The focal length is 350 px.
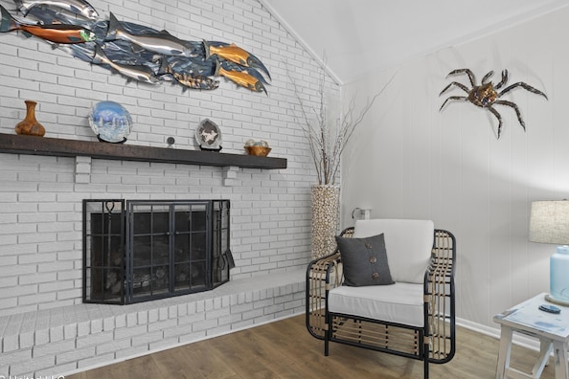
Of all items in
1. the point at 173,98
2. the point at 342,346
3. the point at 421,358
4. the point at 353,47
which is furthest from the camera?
the point at 353,47

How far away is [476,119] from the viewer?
9.71ft

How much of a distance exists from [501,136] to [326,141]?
1.80 meters

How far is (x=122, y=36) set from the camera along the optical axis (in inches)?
113

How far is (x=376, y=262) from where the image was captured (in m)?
2.59

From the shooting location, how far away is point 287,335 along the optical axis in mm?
2859

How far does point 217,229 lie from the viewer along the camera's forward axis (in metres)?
3.22

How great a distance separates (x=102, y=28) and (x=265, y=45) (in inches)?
62.4

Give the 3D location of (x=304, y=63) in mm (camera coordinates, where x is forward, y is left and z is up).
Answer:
(4040, -223, 1431)

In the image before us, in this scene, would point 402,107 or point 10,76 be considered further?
point 402,107

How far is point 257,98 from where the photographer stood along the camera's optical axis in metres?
3.65

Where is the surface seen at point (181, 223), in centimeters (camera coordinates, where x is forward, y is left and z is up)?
(300, 87, -29)

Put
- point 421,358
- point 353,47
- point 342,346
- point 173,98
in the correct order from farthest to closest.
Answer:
1. point 353,47
2. point 173,98
3. point 342,346
4. point 421,358

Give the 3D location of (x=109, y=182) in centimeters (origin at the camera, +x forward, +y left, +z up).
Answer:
(280, 138, 6)

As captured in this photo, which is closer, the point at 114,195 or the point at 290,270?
the point at 114,195

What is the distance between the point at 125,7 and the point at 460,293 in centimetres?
370

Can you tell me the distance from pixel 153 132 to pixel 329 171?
182cm

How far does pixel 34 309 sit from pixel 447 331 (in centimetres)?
314

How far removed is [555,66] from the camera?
8.30 ft

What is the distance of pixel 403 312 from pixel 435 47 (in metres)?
2.44

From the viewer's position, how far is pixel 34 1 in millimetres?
2513

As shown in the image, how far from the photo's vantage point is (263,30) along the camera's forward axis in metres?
3.75

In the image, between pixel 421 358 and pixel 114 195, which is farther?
pixel 114 195
